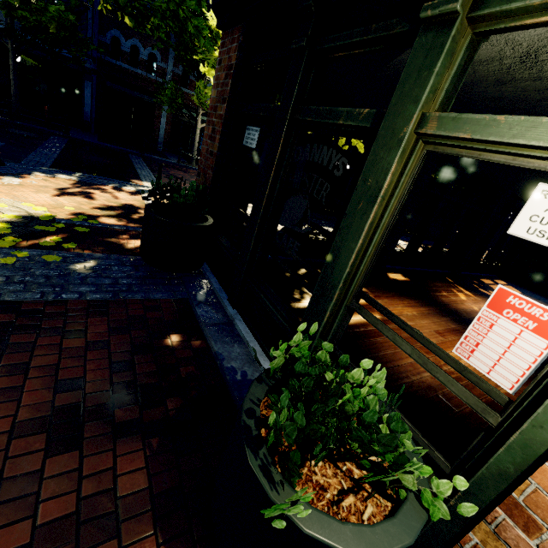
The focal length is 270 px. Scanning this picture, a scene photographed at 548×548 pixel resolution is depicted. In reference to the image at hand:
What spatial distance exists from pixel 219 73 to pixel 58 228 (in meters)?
3.63

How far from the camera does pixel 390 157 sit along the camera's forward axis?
184cm

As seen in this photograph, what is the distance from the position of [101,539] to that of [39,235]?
4.25 meters

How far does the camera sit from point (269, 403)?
1.50 meters

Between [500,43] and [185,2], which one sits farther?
[185,2]

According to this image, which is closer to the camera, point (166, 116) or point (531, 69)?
point (531, 69)

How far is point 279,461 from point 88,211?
620 centimetres

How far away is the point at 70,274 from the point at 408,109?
4.01 metres

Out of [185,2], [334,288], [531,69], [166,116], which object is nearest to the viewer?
[334,288]

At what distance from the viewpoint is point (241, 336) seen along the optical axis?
3.40 meters

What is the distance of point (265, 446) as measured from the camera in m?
1.30

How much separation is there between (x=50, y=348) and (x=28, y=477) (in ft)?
3.69

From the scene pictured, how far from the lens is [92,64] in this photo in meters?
15.2

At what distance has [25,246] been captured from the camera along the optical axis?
3.80 m

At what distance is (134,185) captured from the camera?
27.8 ft

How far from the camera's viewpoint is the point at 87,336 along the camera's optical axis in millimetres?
2717

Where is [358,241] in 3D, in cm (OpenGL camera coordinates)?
(63, 24, -204)

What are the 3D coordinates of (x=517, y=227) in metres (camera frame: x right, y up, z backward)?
(1.26, 0.24, -1.42)

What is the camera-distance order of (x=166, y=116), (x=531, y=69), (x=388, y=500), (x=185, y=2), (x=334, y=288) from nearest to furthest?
1. (x=388, y=500)
2. (x=334, y=288)
3. (x=531, y=69)
4. (x=185, y=2)
5. (x=166, y=116)

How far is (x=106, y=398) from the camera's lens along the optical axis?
221cm

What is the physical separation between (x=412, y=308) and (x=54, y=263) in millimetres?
6399

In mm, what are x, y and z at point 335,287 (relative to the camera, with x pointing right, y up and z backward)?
(494, -107, -2211)

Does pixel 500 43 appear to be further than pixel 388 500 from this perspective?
Yes
